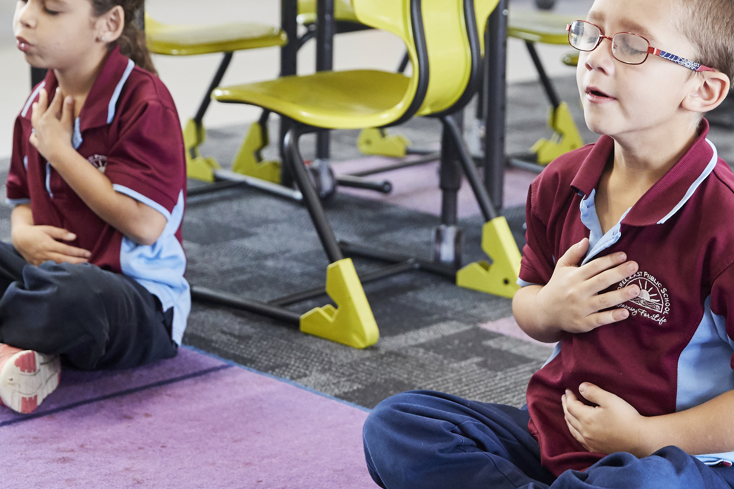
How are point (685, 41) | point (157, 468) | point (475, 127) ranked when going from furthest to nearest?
1. point (475, 127)
2. point (157, 468)
3. point (685, 41)

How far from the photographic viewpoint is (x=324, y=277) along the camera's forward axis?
2.60 metres

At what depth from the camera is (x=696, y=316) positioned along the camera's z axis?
4.35 ft

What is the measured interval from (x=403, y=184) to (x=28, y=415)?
5.02 feet

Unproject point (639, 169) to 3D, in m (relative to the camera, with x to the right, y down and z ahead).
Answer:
(0.28, -0.08, 1.39)

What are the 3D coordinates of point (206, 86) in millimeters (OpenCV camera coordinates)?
(-499, -493, 4333)

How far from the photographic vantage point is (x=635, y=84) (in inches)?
51.2

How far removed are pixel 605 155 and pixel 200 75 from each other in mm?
3239

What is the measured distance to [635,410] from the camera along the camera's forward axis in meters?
1.36

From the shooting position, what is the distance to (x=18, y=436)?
1.86 meters

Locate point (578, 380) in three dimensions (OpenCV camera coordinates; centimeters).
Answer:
(22, 14, 141)

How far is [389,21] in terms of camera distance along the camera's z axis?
90.0 inches

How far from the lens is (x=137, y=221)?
78.6 inches

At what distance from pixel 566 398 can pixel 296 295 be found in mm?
1112

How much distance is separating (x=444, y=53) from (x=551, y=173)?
921mm

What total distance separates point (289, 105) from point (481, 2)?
0.39m

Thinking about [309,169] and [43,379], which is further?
[309,169]

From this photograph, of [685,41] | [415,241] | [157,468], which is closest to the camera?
[685,41]

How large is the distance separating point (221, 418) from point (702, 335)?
813 mm

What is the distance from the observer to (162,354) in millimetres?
2097

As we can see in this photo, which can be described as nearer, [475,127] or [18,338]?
[18,338]

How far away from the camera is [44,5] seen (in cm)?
197

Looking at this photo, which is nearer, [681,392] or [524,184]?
[681,392]
